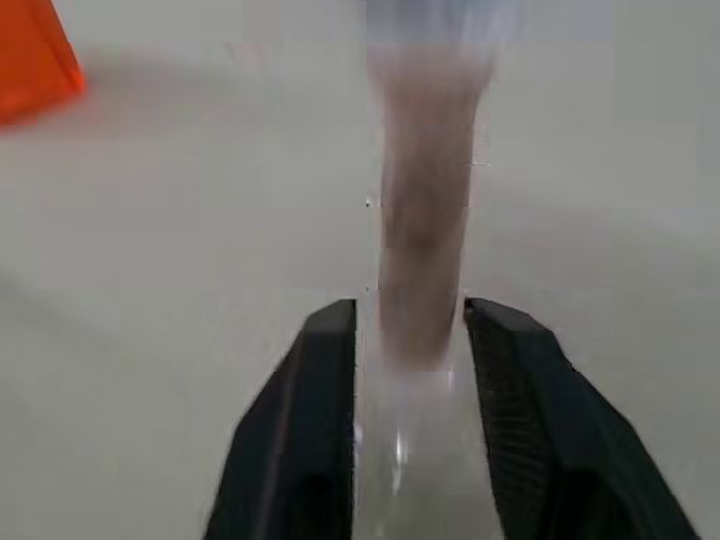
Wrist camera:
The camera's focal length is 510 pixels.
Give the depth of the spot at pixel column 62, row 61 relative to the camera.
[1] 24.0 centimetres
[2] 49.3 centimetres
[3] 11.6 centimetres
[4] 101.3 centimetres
[1] 24.0 centimetres
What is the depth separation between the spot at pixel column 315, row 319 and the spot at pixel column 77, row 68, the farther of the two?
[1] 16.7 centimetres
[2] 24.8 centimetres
[1] 16.7 centimetres
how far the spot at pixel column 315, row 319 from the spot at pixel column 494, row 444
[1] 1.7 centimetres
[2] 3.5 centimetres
[2] 3.5 centimetres
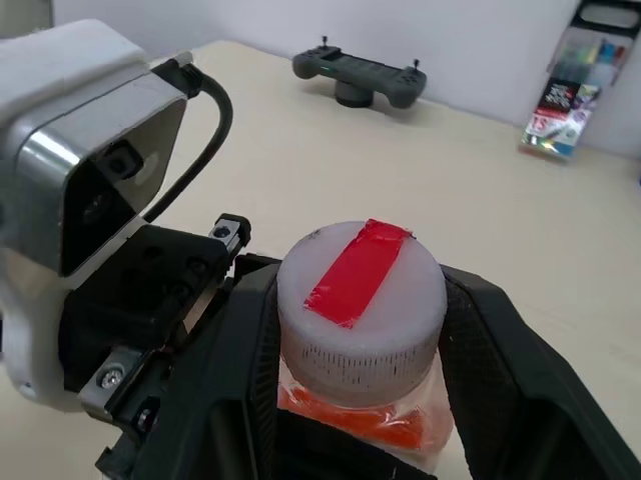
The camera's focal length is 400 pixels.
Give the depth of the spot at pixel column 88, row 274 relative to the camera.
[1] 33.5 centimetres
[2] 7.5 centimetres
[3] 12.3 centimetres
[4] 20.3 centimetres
[3] 12.3 centimetres
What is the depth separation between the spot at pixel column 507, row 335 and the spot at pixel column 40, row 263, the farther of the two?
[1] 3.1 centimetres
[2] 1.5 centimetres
[1] 3.1 centimetres
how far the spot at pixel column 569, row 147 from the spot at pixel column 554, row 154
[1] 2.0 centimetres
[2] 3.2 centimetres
[1] 2.0 centimetres
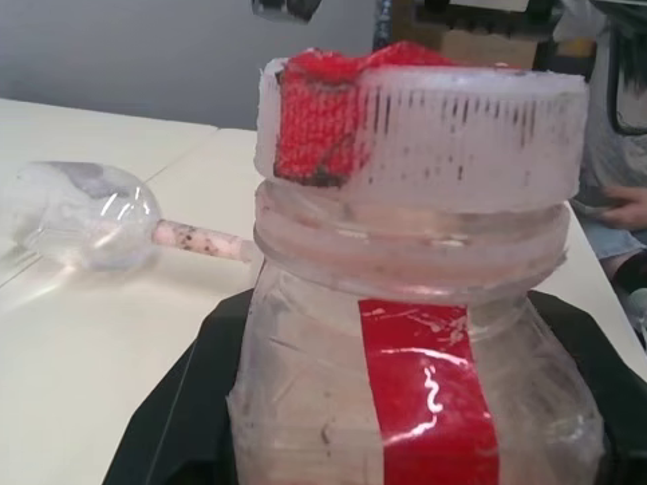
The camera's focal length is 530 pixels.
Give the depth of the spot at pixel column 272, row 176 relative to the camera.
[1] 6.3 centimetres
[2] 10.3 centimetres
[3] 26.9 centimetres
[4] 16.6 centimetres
[1] 6.3 centimetres
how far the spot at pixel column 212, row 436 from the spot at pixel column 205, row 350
1.3 centimetres
